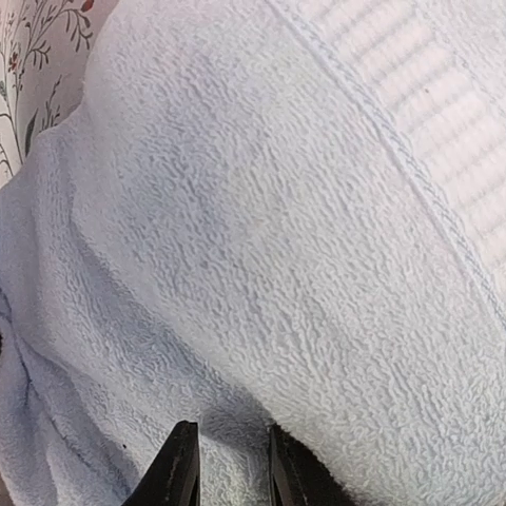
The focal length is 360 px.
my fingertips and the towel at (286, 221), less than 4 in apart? yes
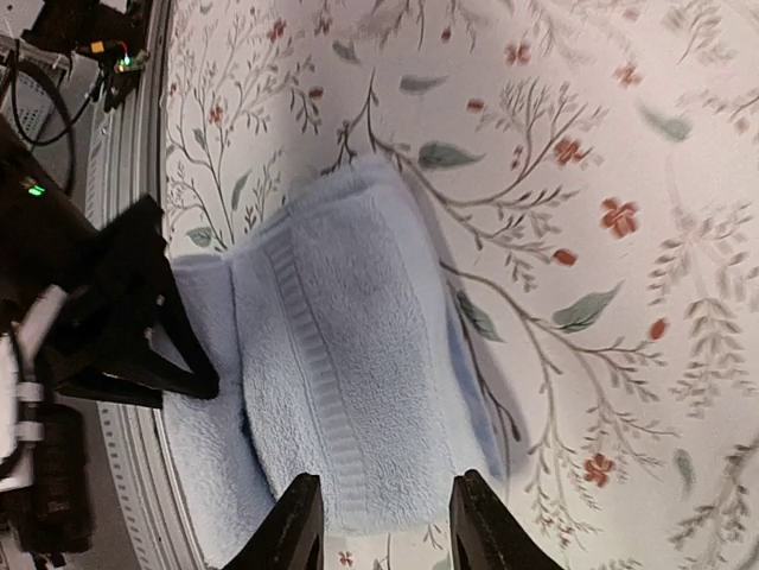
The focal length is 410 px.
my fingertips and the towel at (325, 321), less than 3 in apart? no
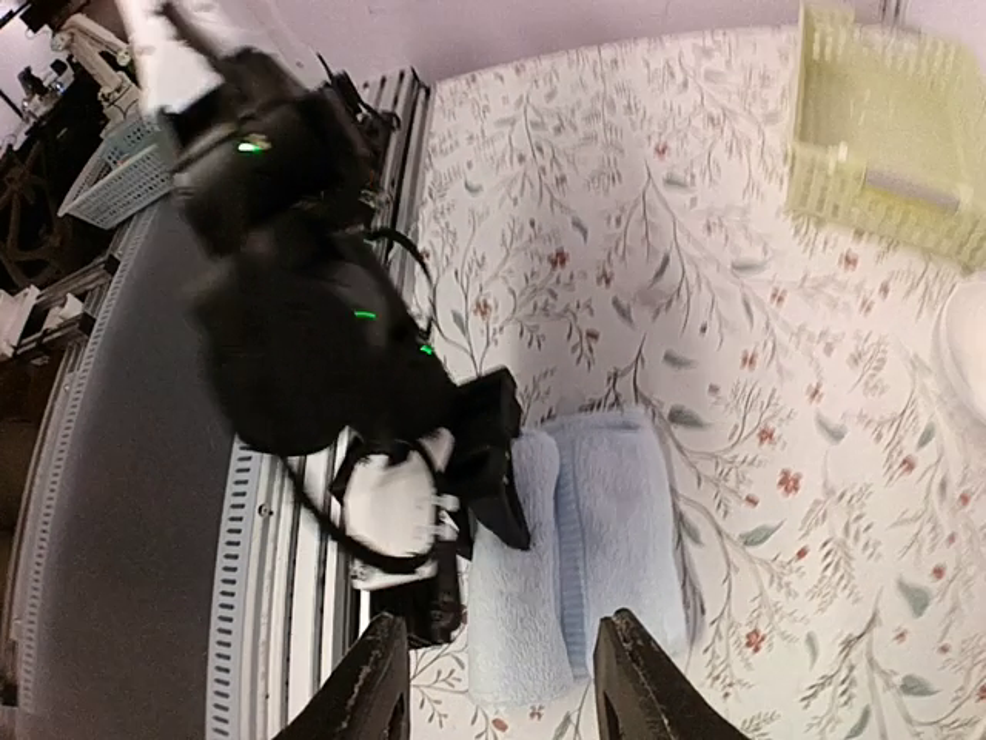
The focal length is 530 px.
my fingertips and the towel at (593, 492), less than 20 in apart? yes
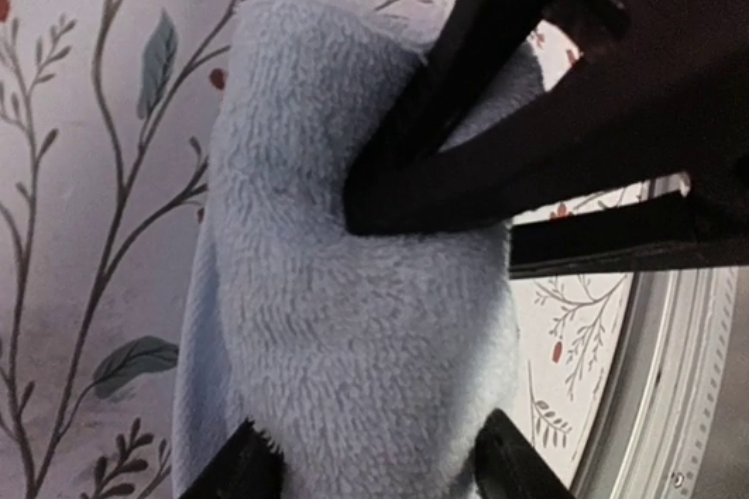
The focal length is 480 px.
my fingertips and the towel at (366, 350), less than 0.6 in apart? no
